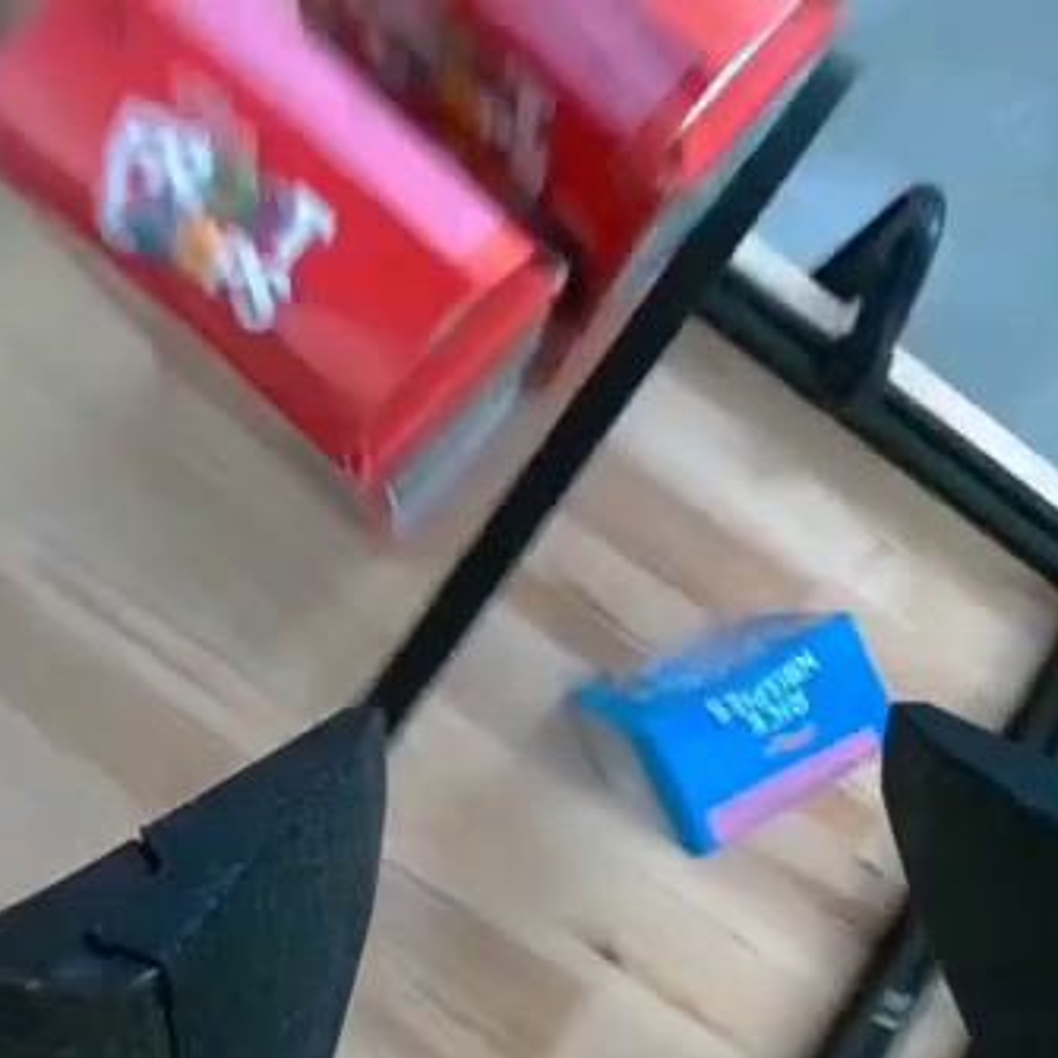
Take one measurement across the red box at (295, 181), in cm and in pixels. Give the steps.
True size ≈ 3.9 cm
Edges: (175, 312), (377, 94)
Size in the image = sqrt((377 - 175)^2 + (312 - 94)^2) = 297 px
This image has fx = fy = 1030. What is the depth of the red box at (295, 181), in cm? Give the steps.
Distance from the camera = focal length * true size / size in the image = 1030 * 3.9 / 297 = 13.5 cm
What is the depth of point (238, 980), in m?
0.070
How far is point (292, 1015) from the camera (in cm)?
7.9
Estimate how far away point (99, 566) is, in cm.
24.0
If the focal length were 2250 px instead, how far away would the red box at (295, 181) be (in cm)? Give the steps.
Distance from the camera = focal length * true size / size in the image = 2250 * 3.9 / 297 = 29.5 cm
